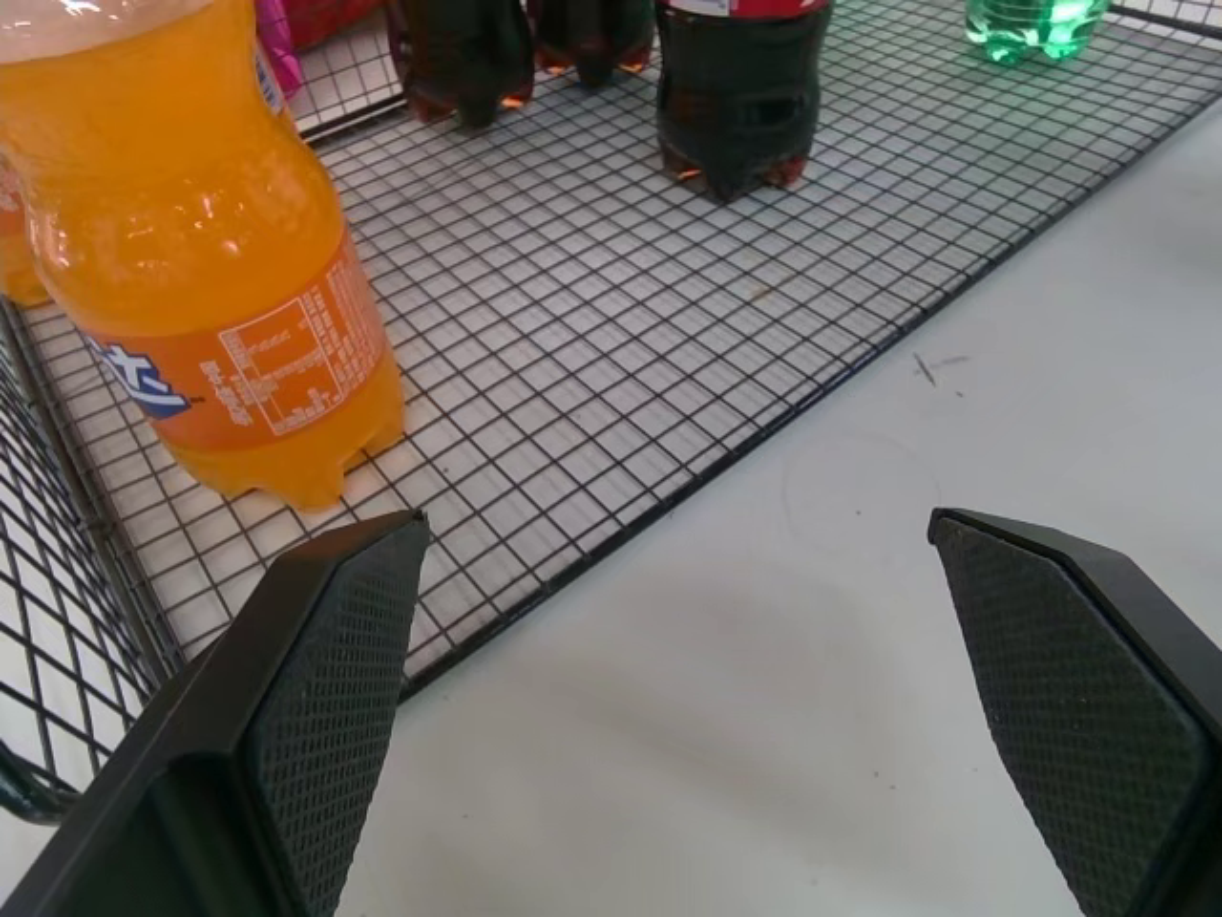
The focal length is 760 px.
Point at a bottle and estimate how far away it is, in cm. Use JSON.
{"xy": [188, 234], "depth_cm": 14.6}
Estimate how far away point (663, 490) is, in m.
0.20
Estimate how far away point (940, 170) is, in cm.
29.3
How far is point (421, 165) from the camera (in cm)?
32.1
